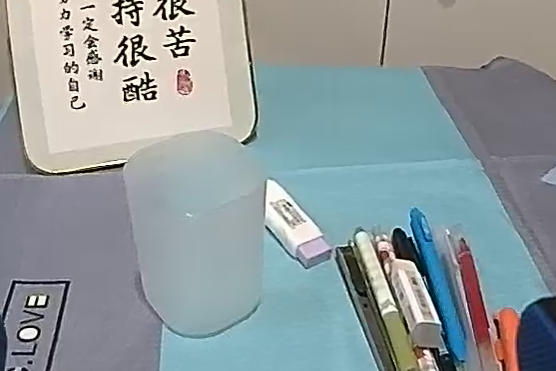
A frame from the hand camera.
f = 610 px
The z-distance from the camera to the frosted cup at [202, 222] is 293 millimeters.
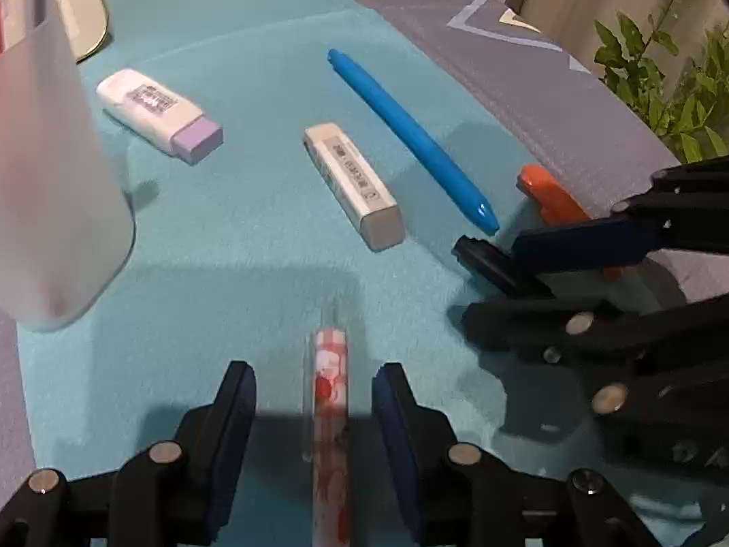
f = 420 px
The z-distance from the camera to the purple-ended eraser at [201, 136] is 169 millimeters.
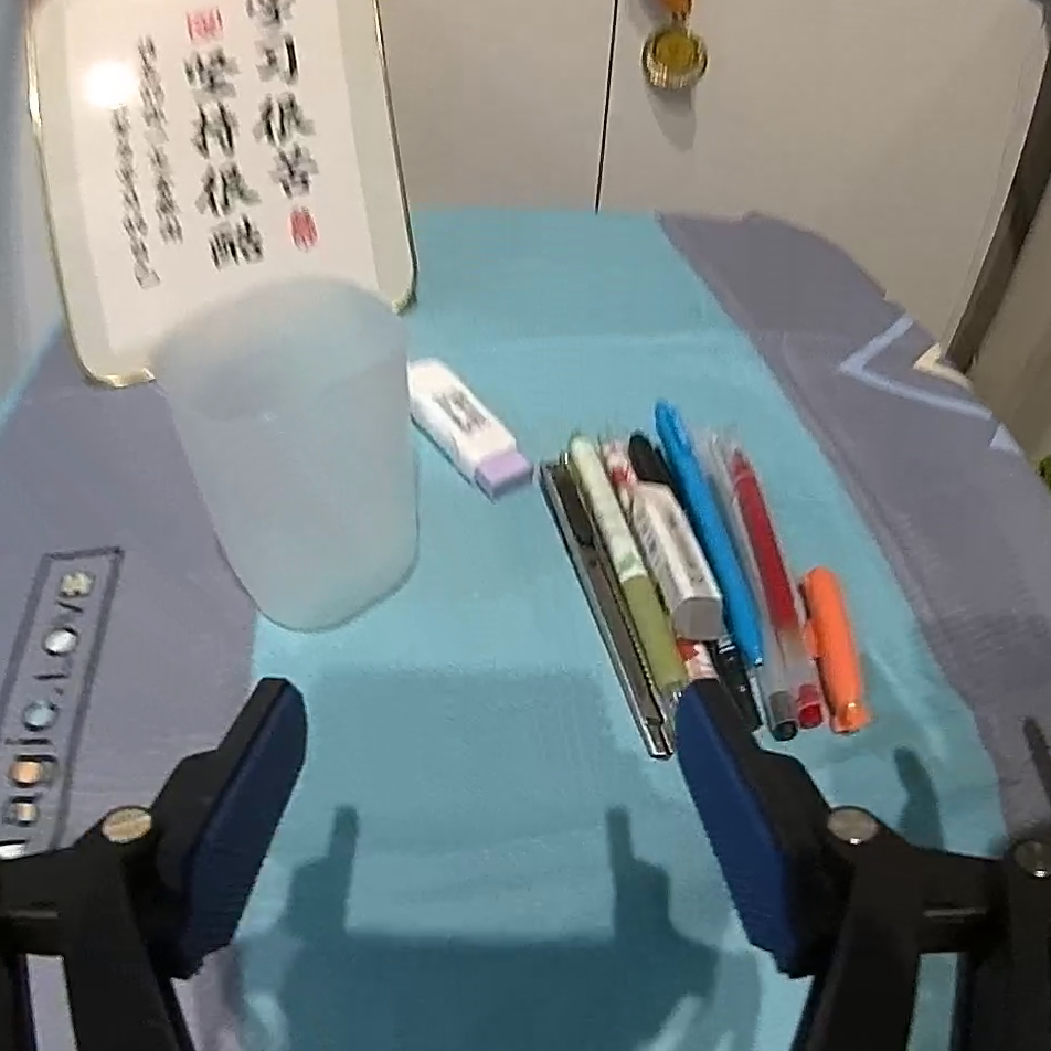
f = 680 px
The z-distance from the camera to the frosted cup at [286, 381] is 210 millimeters.
